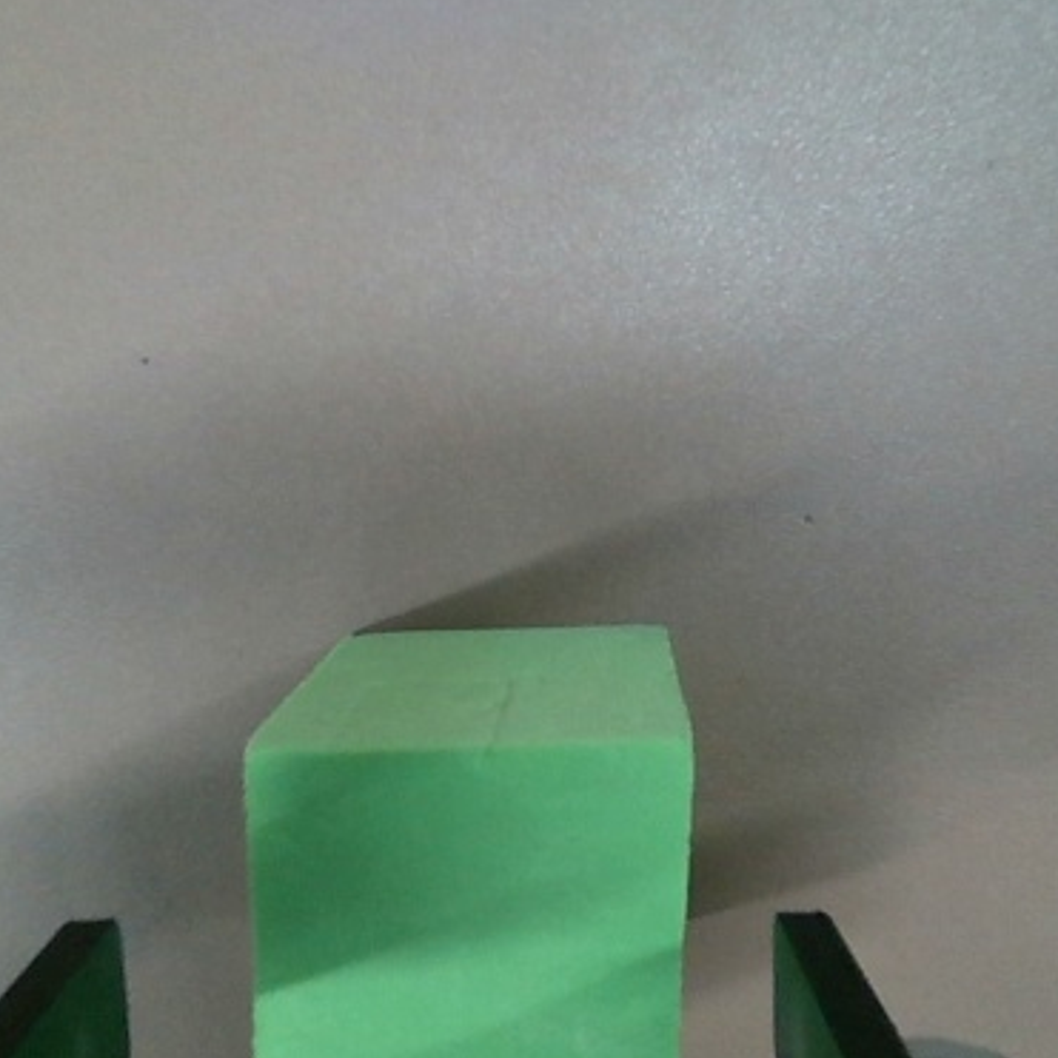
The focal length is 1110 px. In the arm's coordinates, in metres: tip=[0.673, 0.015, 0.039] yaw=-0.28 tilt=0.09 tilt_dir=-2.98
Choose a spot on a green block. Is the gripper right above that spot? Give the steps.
Green block: pixel (466, 797)
Where the gripper would land: (453, 930)
Offset right in the picture ≈ 0.005 m
Offset up in the picture ≈ 0.027 m
Picture right, in the arm's axes = (cos(yaw), sin(yaw)) = (cos(-0.28), sin(-0.28)) = (0.961, -0.276)
Picture up, in the arm's axes = (-sin(yaw), cos(yaw)) = (0.276, 0.961)
Move = offset right * picture right + offset up * picture up = 0.005 * (0.961, -0.276) + 0.027 * (0.276, 0.961) = (0.012, 0.025) m
New position = tip + move = (0.673, 0.015) + (0.012, 0.025) = (0.685, 0.040) m
Distance to move = sqrt(0.012^2 + 0.025^2) = 0.028 m
Lined up (within 0.02 m)? 0.028 >= 0.02, so no
